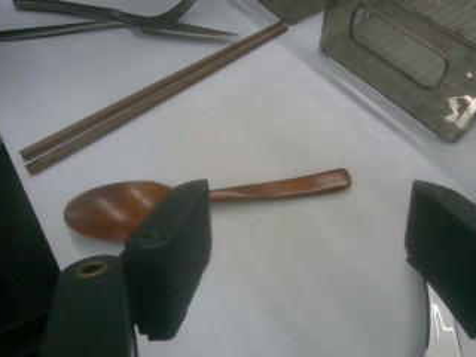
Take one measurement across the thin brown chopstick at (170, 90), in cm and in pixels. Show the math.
Actual span ≈ 21.0 cm
Opposite edges: (38, 157), (264, 44)
Span in pixels = √((264 − 38)² + (157 − 44)²) = 253 px
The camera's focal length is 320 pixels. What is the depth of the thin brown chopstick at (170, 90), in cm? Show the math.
Distance = focal length × actual span ÷ span in pixels = 320 × 21.0 ÷ 253 = 26.6 cm
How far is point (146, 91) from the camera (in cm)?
26.8
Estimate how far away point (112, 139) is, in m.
0.246
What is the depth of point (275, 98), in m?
0.272
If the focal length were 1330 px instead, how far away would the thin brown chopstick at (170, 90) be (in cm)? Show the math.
Distance = focal length × actual span ÷ span in pixels = 1330 × 21.0 ÷ 253 = 110.4 cm
